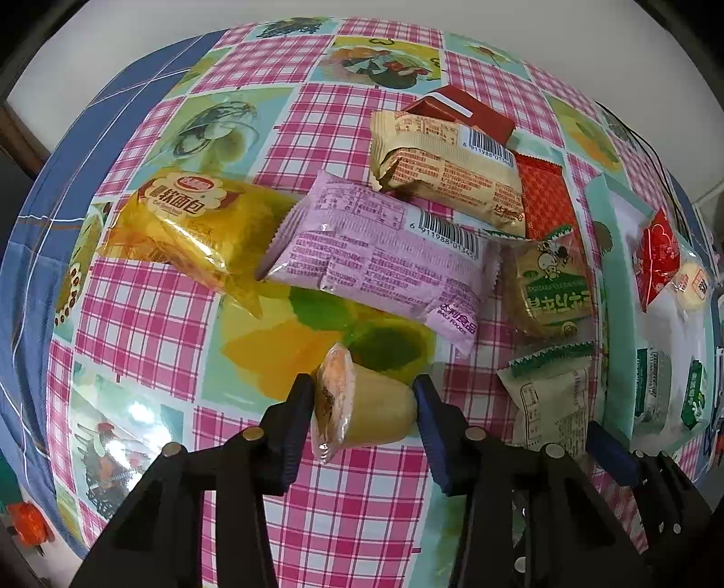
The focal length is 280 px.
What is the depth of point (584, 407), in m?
0.111
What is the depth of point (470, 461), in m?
0.068
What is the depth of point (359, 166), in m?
0.156
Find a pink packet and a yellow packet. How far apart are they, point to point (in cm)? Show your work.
Pink packet: pixel (358, 244), depth ≈ 10.0 cm
Yellow packet: pixel (451, 164), depth ≈ 12.0 cm
Gap across the image ≈ 6.7 cm
Depth gap = 12.0 − 10.0 = 2.0 cm
Straight-line distance = √(gap across the image² + depth gap²) = √(6.7² + 2.0²) = 7.0 cm
